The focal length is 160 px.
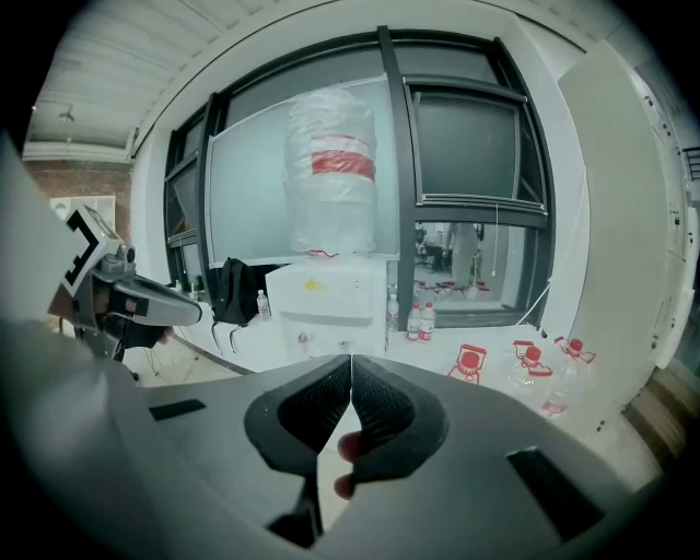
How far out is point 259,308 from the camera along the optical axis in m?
1.05

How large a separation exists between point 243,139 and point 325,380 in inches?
66.93

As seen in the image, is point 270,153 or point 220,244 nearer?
point 270,153

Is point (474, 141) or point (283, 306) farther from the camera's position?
point (474, 141)

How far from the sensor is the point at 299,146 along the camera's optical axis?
34.0 centimetres

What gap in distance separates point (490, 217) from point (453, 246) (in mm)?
273

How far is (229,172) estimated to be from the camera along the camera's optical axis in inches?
42.24

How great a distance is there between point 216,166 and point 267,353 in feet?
5.39

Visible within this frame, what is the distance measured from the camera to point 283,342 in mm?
429

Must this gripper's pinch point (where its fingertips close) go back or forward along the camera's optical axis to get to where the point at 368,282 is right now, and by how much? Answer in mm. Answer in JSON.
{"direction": "forward", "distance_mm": 234}

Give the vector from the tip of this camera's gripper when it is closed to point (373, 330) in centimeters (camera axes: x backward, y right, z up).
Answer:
(-26.2, 5.7, -8.0)

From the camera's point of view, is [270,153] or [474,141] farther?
[270,153]

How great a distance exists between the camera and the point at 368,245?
0.44 m

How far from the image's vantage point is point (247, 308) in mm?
1041

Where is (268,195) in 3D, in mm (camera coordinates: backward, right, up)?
(-1035, -588, 550)

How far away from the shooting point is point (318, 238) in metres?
0.38

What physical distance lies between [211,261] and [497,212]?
217.7 centimetres

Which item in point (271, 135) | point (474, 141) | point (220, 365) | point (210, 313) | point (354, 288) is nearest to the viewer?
point (354, 288)

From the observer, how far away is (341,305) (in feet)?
1.18

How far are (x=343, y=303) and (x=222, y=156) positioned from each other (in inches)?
67.92

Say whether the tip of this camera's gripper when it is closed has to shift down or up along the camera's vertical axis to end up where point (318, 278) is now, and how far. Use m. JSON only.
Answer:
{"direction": "up", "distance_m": 0.042}

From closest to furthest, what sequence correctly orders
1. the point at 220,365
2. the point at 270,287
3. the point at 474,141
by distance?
the point at 270,287 < the point at 474,141 < the point at 220,365

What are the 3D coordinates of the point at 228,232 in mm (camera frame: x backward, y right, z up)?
(-1196, -1051, 346)

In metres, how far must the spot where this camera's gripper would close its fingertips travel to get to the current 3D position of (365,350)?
0.33

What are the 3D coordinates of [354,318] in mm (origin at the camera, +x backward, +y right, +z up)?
(-394, 7, -111)

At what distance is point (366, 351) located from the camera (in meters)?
0.39

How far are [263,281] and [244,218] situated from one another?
0.52 metres
